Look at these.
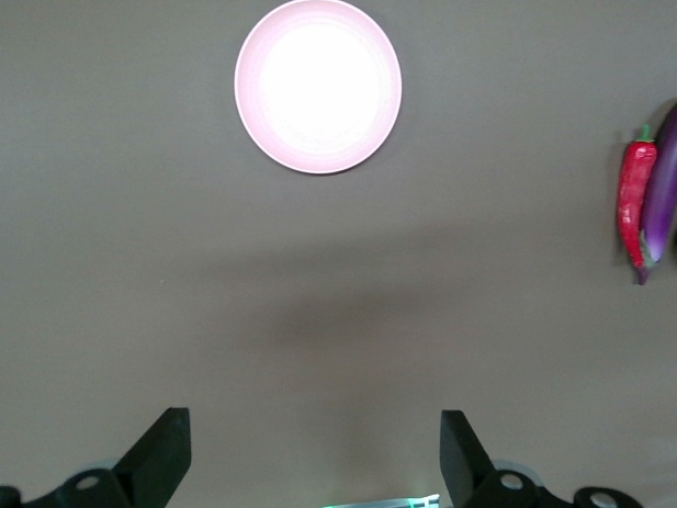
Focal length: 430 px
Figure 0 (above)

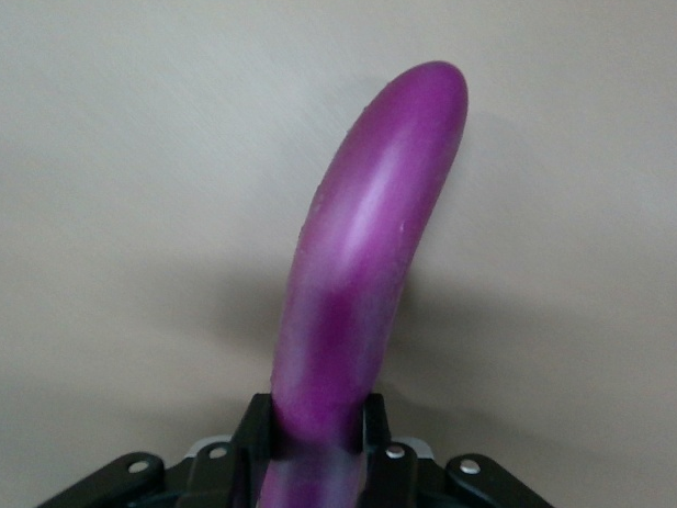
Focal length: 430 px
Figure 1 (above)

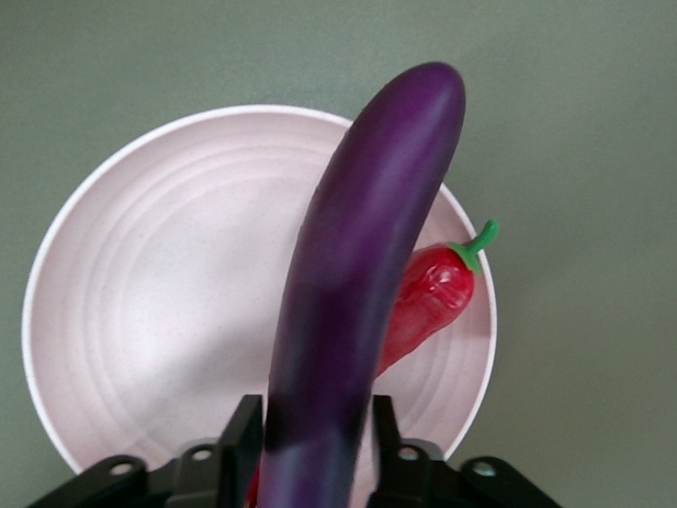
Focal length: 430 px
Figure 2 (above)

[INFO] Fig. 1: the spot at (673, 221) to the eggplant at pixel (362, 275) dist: 5.9 in.
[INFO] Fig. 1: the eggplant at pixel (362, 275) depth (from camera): 4.7 in.
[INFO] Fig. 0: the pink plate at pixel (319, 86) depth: 20.4 in.
